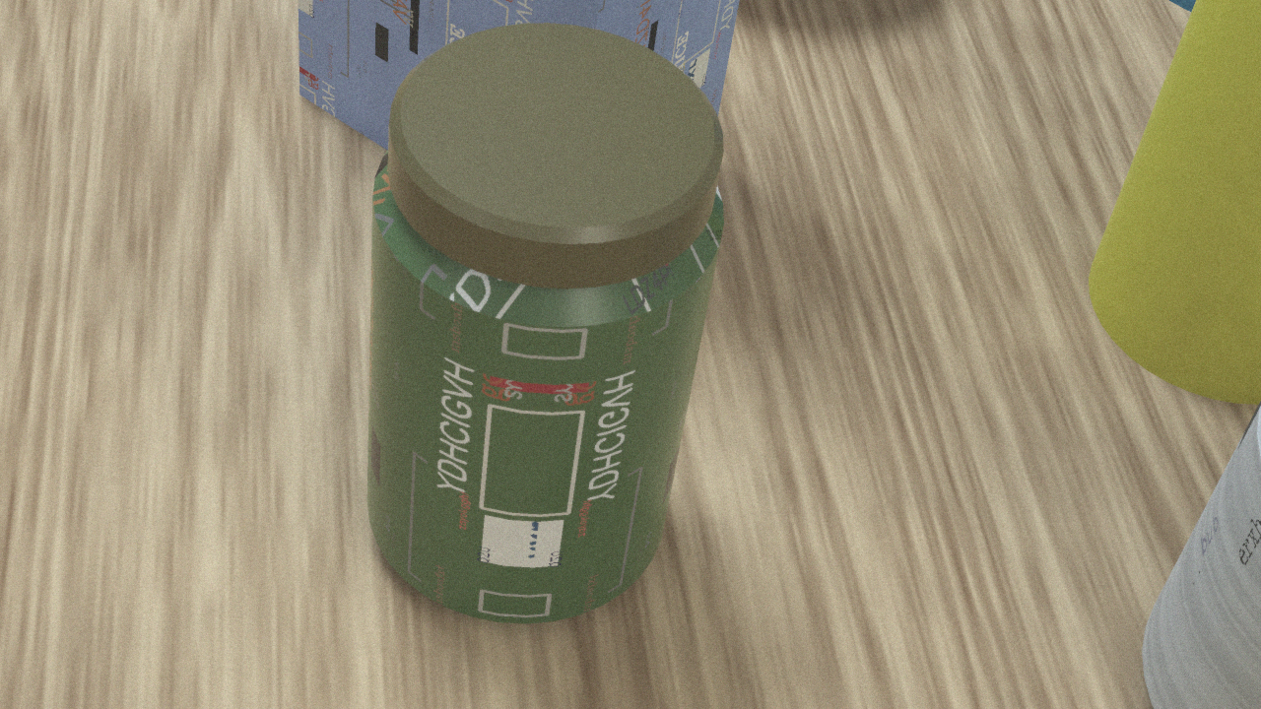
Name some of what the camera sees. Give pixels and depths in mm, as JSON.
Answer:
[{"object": "jar", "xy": [536, 315], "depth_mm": 346}]

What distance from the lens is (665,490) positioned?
41.0 cm

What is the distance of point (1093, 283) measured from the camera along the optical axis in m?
0.51

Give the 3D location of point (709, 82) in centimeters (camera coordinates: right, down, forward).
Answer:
(2.1, -7.2, 50.9)

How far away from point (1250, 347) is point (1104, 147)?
10.0 cm

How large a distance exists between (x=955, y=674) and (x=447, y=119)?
17.0 centimetres

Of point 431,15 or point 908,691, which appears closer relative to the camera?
point 908,691

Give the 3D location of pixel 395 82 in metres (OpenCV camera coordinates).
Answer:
(-0.061, -0.071, 0.501)

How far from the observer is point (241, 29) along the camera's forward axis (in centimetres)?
54.9

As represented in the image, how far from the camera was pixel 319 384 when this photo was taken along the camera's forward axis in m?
0.46

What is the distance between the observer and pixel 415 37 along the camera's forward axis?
0.49 meters

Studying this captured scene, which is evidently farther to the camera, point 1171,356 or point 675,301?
point 1171,356

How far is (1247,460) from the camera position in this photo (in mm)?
376

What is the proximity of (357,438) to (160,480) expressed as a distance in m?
0.05

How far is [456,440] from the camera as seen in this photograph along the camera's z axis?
1.226 ft

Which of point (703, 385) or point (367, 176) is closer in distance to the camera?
point (703, 385)

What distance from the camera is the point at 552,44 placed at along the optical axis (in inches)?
14.55

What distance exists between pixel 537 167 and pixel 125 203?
18.9 cm
